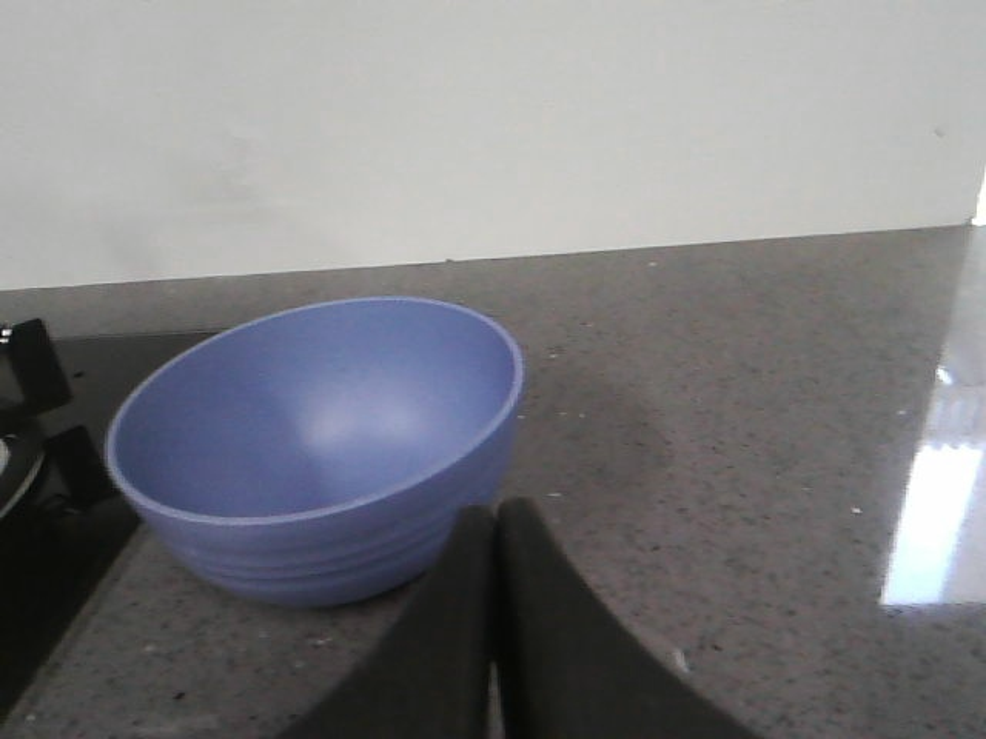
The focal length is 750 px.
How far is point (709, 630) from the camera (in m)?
0.260
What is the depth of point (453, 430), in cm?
33.1
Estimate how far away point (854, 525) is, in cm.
29.8
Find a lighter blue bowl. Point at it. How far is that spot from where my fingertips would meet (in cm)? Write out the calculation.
Where the fingertips would meet: at (503, 558), depth ~ 11.7 cm
Lighter blue bowl: at (299, 454), depth ~ 33.9 cm
Ahead = object depth - fingertip depth = 33.9 - 11.7 = 22.2 cm
Right of the fingertips ~ -9.0 cm
Down from the fingertips ~ 1.4 cm
Distance = sqrt(ahead**2 + right**2 + down**2) = sqrt(22.2**2 + (-9.0)**2 + 1.4**2) = 24.0 cm
